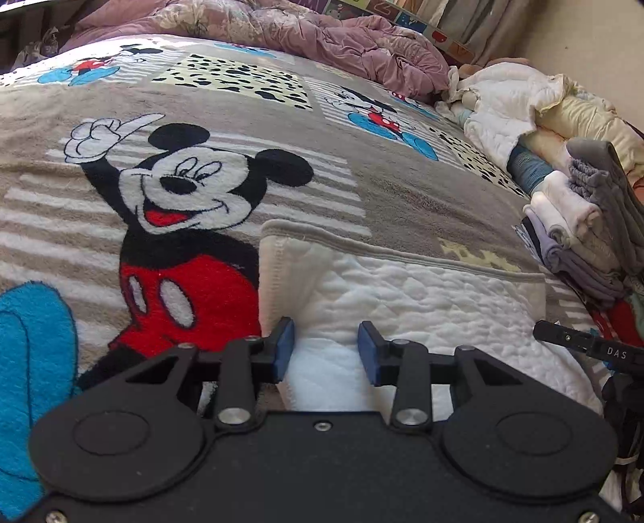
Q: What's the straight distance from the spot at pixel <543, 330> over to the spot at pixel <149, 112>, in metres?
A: Straight-line distance, the spot at pixel <543, 330> to the spot at pixel <149, 112>: 0.456 metres.
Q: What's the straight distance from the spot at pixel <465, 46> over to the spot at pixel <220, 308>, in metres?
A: Straight-line distance, the spot at pixel <465, 46> to the spot at pixel <220, 308>: 1.814 metres.
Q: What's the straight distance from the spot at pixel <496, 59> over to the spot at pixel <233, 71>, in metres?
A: Straight-line distance, the spot at pixel <496, 59> to the spot at pixel <233, 71>: 1.458 metres.
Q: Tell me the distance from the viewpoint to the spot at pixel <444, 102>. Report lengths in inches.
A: Seen from the camera, the spot at pixel <444, 102> lies at a depth of 42.6 inches.
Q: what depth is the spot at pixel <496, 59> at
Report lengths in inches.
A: The estimated depth of the spot at pixel <496, 59> from the camera is 44.9 inches.
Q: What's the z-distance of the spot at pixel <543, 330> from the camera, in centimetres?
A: The spot at pixel <543, 330> has a depth from the camera of 20.9 centimetres.
